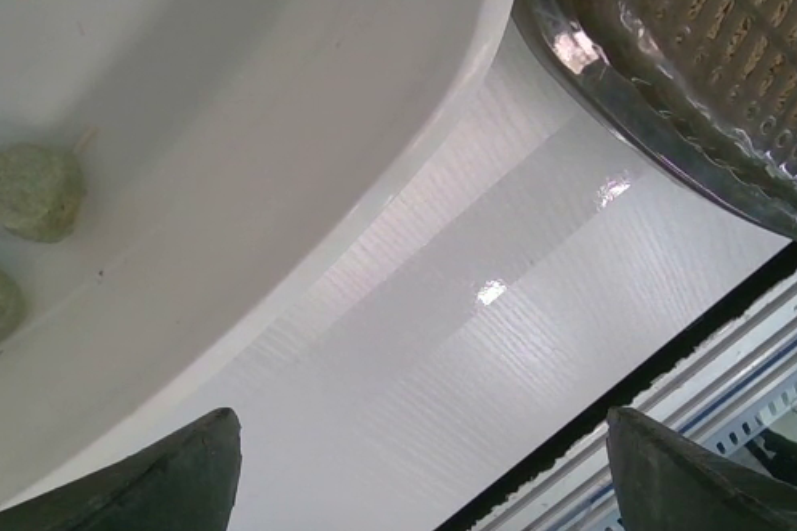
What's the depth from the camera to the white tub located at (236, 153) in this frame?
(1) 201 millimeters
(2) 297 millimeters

(1)

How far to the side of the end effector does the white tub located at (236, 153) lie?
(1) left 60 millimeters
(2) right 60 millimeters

(1)

